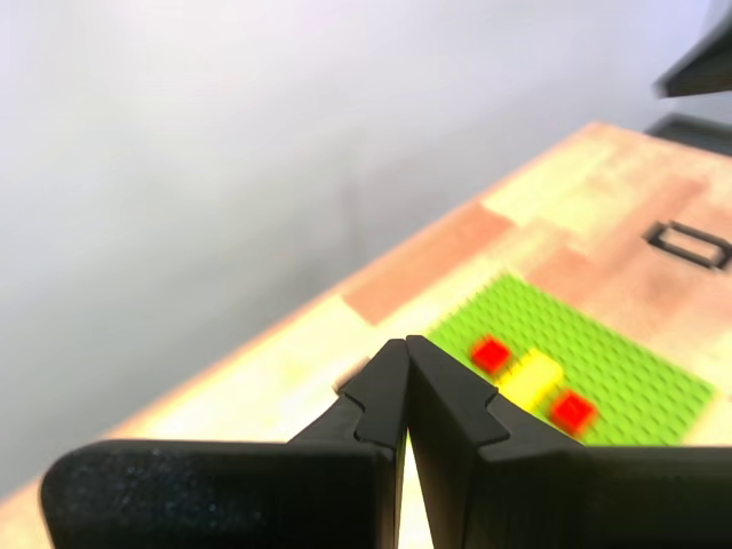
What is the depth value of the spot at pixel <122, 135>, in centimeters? 83
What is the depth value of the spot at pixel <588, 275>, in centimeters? 57
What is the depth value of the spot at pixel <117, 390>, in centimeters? 106
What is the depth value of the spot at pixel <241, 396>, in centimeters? 50
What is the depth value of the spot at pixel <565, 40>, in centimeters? 151
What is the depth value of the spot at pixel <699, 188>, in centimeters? 67
